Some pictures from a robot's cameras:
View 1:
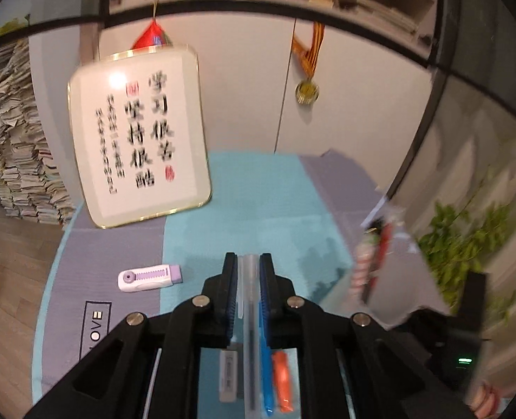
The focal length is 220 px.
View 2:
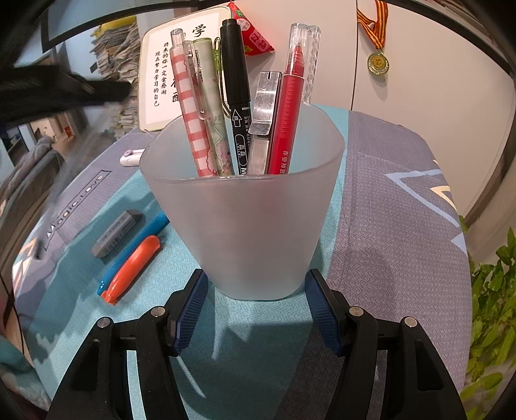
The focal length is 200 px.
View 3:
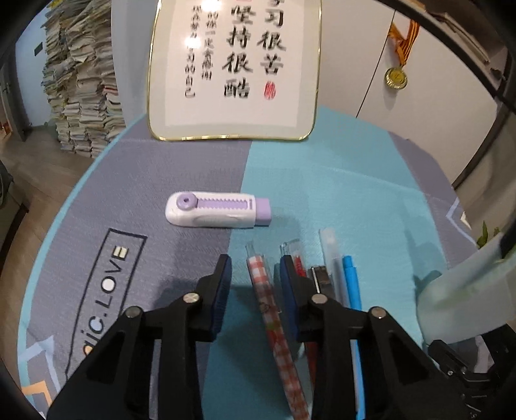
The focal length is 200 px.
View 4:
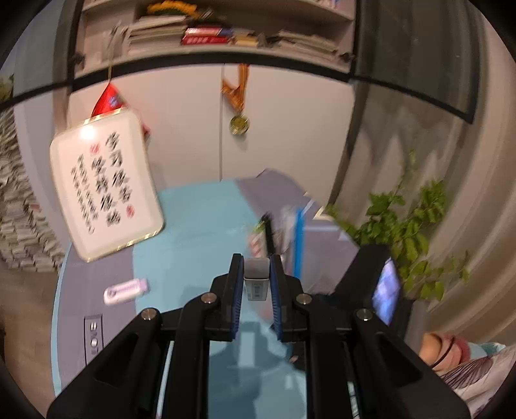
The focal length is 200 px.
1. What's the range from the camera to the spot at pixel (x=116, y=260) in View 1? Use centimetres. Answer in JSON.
{"answer_cm": 22.7}
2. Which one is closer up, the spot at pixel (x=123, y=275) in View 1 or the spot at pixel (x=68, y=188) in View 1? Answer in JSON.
{"answer": "spot at pixel (x=123, y=275) in View 1"}
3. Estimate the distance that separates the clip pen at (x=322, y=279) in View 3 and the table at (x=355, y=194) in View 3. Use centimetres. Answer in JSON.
{"answer_cm": 10.5}
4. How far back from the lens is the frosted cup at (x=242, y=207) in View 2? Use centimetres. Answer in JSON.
{"answer_cm": 5.5}
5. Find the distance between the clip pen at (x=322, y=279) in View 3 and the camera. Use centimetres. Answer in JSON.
{"answer_cm": 12.3}
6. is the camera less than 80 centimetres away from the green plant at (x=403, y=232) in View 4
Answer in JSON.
{"answer": true}
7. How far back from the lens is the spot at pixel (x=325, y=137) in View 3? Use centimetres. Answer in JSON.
{"answer_cm": 24.2}
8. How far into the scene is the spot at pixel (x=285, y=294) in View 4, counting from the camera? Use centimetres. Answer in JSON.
{"answer_cm": 8.3}
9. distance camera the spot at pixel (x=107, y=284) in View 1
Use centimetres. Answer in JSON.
{"answer_cm": 20.1}
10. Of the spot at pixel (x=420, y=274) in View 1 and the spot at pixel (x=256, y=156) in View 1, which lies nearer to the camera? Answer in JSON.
{"answer": "spot at pixel (x=420, y=274) in View 1"}
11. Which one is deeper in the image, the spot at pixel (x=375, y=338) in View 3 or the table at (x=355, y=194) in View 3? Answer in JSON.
{"answer": "table at (x=355, y=194) in View 3"}
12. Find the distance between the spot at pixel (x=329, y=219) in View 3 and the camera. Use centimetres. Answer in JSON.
{"answer_cm": 16.3}
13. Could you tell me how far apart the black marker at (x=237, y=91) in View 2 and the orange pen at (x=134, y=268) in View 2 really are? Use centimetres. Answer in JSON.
{"answer_cm": 13.6}
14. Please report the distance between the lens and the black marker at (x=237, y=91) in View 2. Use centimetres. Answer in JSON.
{"answer_cm": 7.5}
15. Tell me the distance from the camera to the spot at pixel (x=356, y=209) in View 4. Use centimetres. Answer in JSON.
{"answer_cm": 90.5}
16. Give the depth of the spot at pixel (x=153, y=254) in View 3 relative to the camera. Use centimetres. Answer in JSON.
{"answer_cm": 12.3}
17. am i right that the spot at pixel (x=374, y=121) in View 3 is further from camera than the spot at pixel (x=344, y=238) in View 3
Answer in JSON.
{"answer": true}
